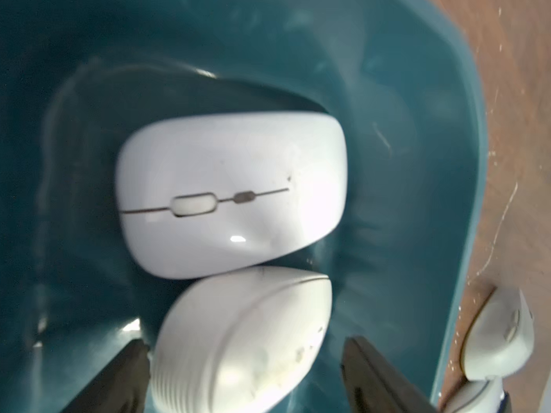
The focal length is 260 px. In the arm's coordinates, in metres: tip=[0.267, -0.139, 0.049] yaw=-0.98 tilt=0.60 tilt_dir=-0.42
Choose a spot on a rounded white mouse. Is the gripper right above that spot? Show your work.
Rounded white mouse: at (240, 348)
Going straight down, the gripper lands at: (240, 351)
Gap right in the image ≈ -0.002 m
Gap up in the image ≈ 0.005 m
Image right, in the arm's axes = (cos(yaw), sin(yaw)) = (cos(-0.98), sin(-0.98)) = (0.557, -0.830)
Image up, in the arm's axes = (-sin(yaw), cos(yaw)) = (0.830, 0.557)
Move = gap right * image right + gap up * image up = -0.002 * (0.557, -0.830) + 0.005 * (0.830, 0.557) = (0.003, 0.004) m
Goal = tip + move = (0.267, -0.139) + (0.003, 0.004) = (0.270, -0.135) m
Distance to move = sqrt(0.003^2 + 0.004^2) = 0.005 m
Lined up (within 0.02 m)? 0.005 < 0.02, so yes
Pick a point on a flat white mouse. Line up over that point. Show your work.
Flat white mouse: at (229, 194)
Going straight down, the gripper lands at: (240, 351)
Gap right in the image ≈ 0.000 m
Gap up in the image ≈ 0.053 m
Image right, in the arm's axes = (cos(yaw), sin(yaw)) = (cos(-0.98), sin(-0.98)) = (0.557, -0.830)
Image up, in the arm's axes = (-sin(yaw), cos(yaw)) = (0.830, 0.557)
Move = gap right * image right + gap up * image up = 0.000 * (0.557, -0.830) + 0.053 * (0.830, 0.557) = (0.044, 0.030) m
Goal = tip + move = (0.267, -0.139) + (0.044, 0.030) = (0.311, -0.109) m
Distance to move = sqrt(0.044^2 + 0.030^2) = 0.053 m
Already lined up (within 0.02 m)? 0.053 >= 0.02, so no
